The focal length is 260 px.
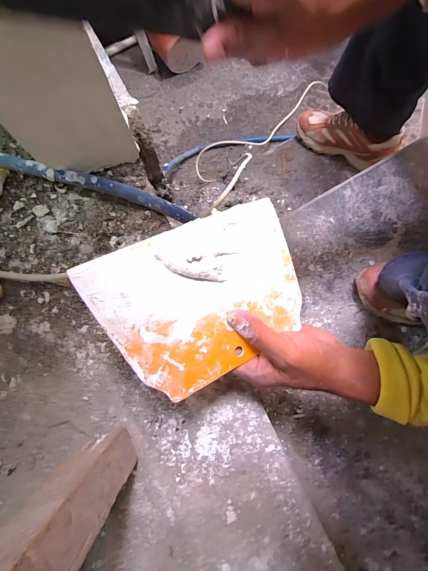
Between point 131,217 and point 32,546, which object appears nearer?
point 32,546

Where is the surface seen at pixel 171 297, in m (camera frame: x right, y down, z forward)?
(-0.040, 0.011, 0.250)

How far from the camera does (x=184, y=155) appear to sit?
1.034 m

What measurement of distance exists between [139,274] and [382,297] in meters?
0.382

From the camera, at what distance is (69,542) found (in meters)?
0.175

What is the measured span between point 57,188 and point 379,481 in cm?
64.9

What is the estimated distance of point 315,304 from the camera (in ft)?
1.574

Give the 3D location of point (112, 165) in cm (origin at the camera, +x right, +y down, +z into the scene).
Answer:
(-14.6, -17.2, 38.1)

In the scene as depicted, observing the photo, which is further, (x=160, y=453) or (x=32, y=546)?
(x=160, y=453)

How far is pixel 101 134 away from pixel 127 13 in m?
0.135

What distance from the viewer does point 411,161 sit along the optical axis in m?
0.551

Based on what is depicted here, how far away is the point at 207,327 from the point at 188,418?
0.133 m

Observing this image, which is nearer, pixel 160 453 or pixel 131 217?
pixel 160 453

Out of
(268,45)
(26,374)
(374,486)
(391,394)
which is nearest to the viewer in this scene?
(268,45)

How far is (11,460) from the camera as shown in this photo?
0.304 m

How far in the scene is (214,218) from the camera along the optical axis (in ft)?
0.903

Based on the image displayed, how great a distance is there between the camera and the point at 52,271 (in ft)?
1.176

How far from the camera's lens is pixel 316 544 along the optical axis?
28.7 cm

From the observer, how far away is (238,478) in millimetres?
287

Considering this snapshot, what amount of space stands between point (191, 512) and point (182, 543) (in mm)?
29

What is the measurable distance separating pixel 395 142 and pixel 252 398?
0.742 meters

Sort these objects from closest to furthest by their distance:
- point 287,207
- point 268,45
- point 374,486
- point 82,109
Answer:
1. point 268,45
2. point 82,109
3. point 374,486
4. point 287,207

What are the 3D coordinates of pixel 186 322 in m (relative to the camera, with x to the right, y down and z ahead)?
(-0.026, 0.035, 0.250)
